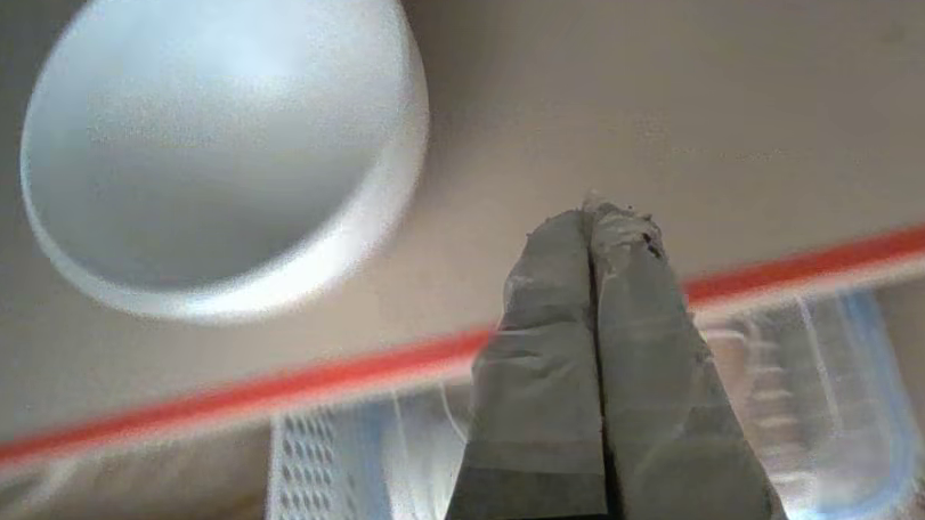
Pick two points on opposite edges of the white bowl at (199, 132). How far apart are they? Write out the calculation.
True size ≈ 12.4 cm
Opposite edges: (23, 191), (418, 59)
Apparent size = √((418 - 23)² + (191 - 59)²) = 416 px
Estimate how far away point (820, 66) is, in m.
0.247
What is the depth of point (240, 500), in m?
0.488
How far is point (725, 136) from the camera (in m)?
0.248
